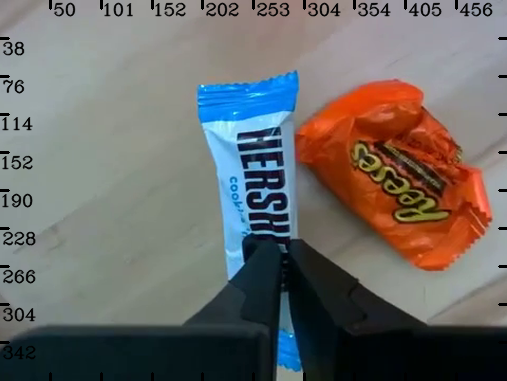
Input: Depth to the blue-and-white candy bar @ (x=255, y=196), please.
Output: 10.4cm
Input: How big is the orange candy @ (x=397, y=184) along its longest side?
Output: 7.8cm
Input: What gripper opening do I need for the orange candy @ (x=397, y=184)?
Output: 4.5cm
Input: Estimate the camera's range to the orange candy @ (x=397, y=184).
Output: 12.9cm
